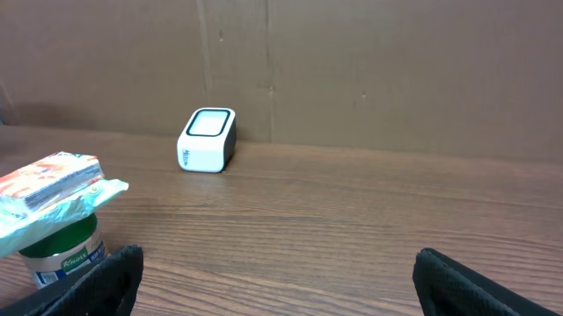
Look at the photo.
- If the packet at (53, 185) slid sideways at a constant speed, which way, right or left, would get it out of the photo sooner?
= left
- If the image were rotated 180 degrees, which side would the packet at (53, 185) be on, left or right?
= right
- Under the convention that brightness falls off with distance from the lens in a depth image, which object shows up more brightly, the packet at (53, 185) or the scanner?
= the packet
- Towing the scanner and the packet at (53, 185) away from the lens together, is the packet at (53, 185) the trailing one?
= yes
